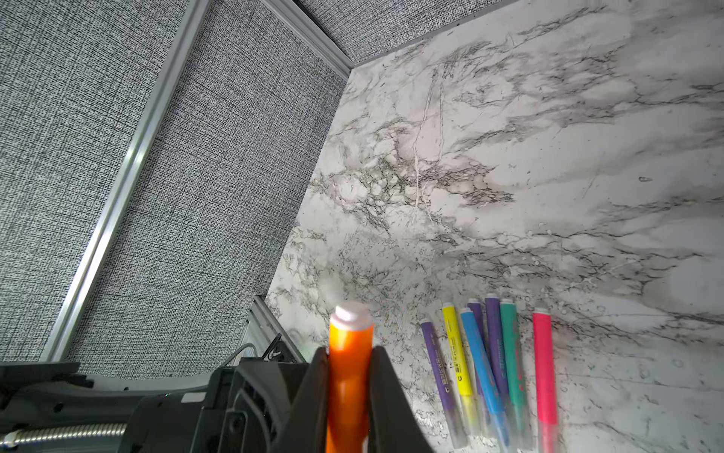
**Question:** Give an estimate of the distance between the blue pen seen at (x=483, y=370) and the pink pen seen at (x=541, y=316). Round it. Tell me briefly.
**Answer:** That's roughly 8 cm.

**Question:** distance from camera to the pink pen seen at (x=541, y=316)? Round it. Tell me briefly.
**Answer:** Somewhere near 27 cm.

